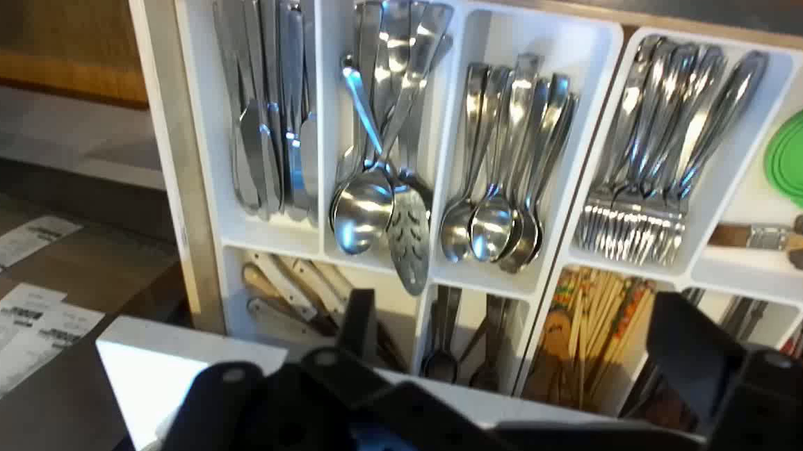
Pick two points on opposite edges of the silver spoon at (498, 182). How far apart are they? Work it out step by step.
True size ≈ 19.8 cm
Edge pixels: (485, 260), (521, 55)
Size in pixels = sqrt((521 - 485)^2 + (260 - 55)^2) = 208 px
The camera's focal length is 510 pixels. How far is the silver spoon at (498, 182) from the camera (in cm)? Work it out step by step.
Distance from the camera = focal length * true size / size in pixels = 510 * 19.8 / 208 = 48.5 cm
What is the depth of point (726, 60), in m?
0.41
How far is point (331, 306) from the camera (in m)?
0.62
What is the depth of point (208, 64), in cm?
46.9
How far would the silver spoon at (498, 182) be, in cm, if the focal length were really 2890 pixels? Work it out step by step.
Distance from the camera = focal length * true size / size in pixels = 2890 * 19.8 / 208 = 275.1 cm
